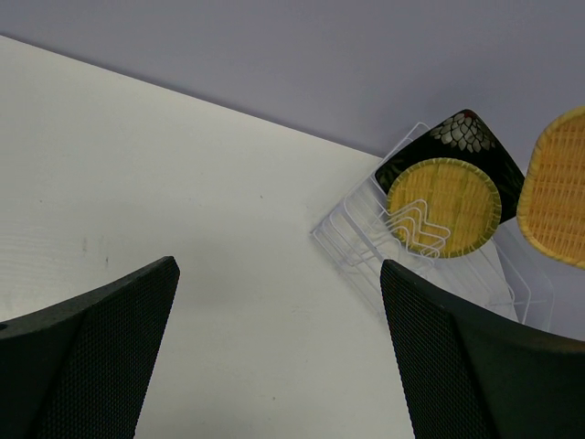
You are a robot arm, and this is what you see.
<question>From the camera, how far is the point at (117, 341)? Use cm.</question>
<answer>10.1 centimeters</answer>
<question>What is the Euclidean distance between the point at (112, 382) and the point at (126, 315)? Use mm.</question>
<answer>18 millimeters</answer>
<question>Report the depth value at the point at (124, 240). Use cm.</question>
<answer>40.5 centimeters</answer>
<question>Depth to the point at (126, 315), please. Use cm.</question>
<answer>10.6 centimeters</answer>
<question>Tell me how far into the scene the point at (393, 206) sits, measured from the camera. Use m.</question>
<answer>0.626 meters</answer>
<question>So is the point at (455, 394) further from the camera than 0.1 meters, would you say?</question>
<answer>no</answer>
